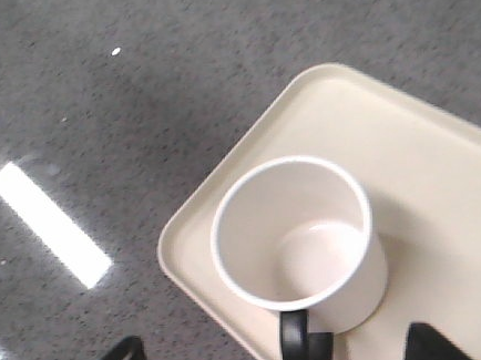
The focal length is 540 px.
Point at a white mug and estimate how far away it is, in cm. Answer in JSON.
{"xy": [297, 248], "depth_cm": 39.4}
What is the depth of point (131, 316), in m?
0.421
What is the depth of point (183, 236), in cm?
43.2
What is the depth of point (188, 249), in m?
0.426
